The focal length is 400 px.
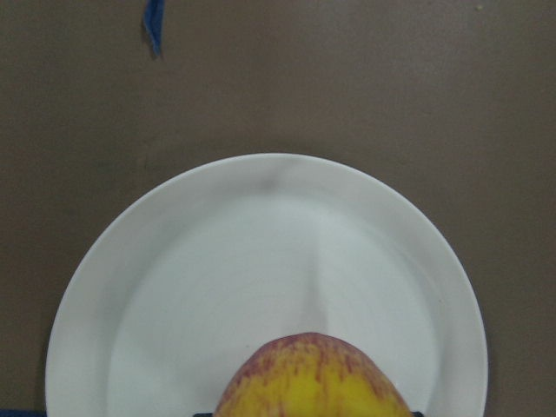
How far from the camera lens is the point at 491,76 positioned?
203mm

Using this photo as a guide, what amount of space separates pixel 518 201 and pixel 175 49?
182mm

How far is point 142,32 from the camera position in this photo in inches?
7.34

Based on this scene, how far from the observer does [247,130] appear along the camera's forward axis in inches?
7.45

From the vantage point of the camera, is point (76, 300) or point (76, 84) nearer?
point (76, 300)

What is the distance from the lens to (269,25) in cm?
19.3

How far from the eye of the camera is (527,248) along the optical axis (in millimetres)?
200

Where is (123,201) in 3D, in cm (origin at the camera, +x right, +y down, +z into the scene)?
(-6.9, -0.4, 18.2)

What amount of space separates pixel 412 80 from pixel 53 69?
16.8cm

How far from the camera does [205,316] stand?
0.177m

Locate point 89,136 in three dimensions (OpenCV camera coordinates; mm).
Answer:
(-85, -33, 182)

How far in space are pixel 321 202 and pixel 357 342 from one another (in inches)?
2.58

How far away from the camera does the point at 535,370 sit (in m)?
0.196

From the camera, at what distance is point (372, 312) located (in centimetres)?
18.4

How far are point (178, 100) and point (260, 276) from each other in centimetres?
8.9

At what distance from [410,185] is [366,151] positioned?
27mm

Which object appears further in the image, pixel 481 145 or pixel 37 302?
pixel 481 145

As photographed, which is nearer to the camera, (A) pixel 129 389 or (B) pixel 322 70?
(A) pixel 129 389

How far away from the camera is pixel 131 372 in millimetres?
172

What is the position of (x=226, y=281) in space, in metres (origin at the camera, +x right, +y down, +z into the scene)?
(-0.023, 0.031, 0.179)

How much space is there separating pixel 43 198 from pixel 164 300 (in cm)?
7.0
